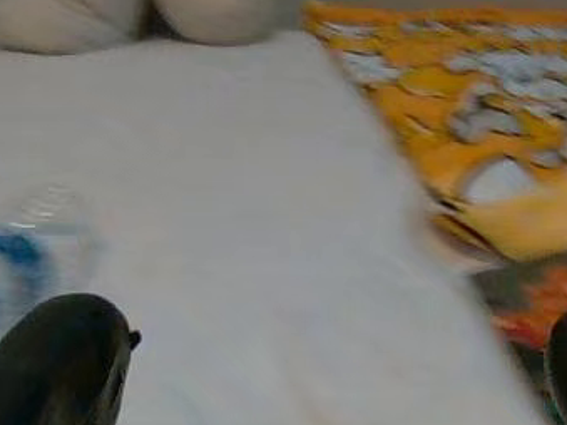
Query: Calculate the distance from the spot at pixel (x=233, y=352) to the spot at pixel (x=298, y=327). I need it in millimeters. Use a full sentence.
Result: Measured point to point, the spot at pixel (x=233, y=352) and the spot at pixel (x=298, y=327) are 46 millimetres apart.
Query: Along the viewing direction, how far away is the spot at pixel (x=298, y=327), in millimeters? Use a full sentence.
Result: In this image, the depth of the spot at pixel (x=298, y=327) is roughly 416 millimetres.
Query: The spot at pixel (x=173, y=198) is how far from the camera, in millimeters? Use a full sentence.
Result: Along the camera's viewing axis, the spot at pixel (x=173, y=198) is 598 millimetres out.
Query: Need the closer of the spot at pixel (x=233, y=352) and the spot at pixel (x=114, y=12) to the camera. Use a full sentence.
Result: Weighing the spot at pixel (x=233, y=352) against the spot at pixel (x=114, y=12) for camera distance, the nearer is the spot at pixel (x=233, y=352).
